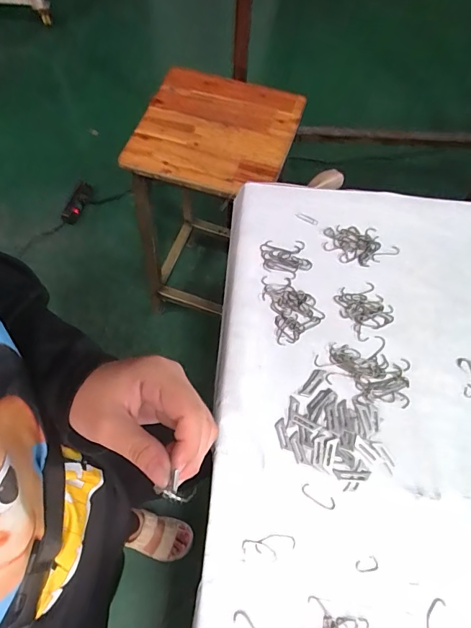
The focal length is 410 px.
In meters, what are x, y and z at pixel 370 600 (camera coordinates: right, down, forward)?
(0.119, 0.252, 0.351)

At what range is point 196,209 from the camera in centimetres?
132.0

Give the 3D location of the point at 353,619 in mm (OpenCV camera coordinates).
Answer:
(102, 264, 342)

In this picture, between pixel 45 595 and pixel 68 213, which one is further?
pixel 68 213

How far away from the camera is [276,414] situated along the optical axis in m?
0.42

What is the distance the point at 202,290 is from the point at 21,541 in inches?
45.90

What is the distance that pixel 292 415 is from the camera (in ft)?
1.39

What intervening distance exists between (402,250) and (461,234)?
81 millimetres

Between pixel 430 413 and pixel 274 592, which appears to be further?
pixel 430 413

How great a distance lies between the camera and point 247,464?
40.0 cm

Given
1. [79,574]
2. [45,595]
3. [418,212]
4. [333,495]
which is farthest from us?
[418,212]

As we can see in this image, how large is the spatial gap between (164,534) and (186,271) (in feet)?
2.63

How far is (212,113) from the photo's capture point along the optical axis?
85.8 cm

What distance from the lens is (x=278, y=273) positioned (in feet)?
1.66

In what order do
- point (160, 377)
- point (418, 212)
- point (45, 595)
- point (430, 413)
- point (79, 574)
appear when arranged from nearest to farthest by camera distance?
point (160, 377) → point (45, 595) → point (79, 574) → point (430, 413) → point (418, 212)

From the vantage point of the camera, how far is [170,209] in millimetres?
1617

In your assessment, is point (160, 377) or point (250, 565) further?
point (250, 565)

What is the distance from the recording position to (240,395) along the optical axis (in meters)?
0.43

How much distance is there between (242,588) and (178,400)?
231 mm

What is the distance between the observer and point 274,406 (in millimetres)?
428

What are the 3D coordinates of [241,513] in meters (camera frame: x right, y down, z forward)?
(0.006, 0.189, 0.378)

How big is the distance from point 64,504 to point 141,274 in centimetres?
104.4

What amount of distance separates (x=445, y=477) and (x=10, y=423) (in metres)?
0.40
